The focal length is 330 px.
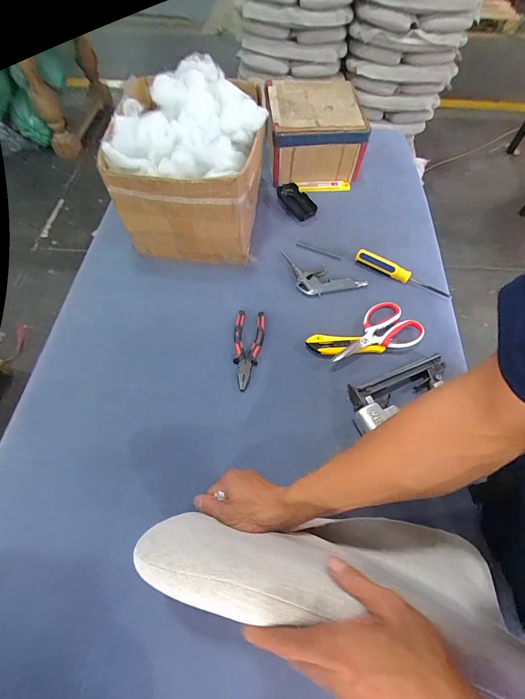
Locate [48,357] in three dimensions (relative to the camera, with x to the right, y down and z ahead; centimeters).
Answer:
(-36.7, 1.4, 56.7)

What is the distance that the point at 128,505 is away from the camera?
47.8cm

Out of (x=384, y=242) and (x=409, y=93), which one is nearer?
(x=384, y=242)

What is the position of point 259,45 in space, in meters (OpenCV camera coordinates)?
(-0.011, -1.222, 1.331)

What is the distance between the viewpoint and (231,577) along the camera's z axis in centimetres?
27.2

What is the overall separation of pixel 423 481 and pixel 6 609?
0.53 metres

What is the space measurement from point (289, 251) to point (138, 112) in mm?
386

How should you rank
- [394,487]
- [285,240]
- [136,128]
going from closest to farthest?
[394,487]
[136,128]
[285,240]

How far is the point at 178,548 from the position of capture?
0.30m

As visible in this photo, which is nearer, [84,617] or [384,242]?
[84,617]

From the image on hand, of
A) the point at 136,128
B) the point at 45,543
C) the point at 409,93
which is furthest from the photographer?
the point at 409,93

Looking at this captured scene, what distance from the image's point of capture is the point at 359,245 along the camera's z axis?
2.393 ft

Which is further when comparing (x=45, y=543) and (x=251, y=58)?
(x=251, y=58)

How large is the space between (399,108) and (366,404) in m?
1.53

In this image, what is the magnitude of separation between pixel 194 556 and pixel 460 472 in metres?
0.24

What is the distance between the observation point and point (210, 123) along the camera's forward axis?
566 millimetres

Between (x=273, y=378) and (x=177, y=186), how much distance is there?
0.35 metres

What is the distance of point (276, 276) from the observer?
2.234 ft

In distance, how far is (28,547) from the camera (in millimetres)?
453

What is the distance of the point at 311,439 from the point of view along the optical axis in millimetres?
535

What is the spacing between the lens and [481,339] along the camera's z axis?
1554 millimetres

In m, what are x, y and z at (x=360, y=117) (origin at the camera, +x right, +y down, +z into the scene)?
(0.223, -0.528, 0.752)

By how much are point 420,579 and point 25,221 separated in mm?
2245
